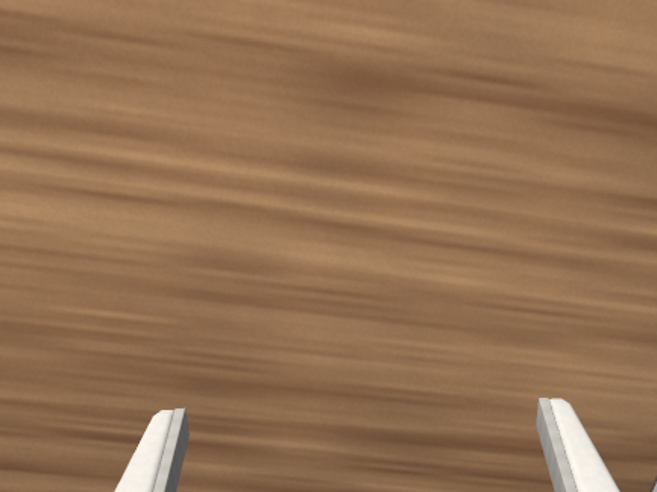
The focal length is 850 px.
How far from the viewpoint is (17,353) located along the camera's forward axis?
0.592ft

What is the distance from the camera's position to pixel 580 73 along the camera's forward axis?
14.8 centimetres

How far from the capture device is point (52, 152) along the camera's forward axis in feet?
0.52

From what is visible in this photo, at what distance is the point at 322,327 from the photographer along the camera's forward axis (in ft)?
0.58

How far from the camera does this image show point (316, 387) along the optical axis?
18.4 centimetres

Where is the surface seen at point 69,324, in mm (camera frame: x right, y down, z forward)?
(-52, 16, 177)

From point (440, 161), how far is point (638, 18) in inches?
1.68

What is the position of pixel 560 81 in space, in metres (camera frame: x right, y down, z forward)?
(0.042, -0.030, 0.149)

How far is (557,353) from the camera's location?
179 mm

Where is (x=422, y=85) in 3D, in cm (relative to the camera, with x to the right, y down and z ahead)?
(1.7, -2.9, 15.0)

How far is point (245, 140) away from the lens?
0.512 feet

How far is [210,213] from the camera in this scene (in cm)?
16.4

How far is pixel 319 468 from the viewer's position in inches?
7.70
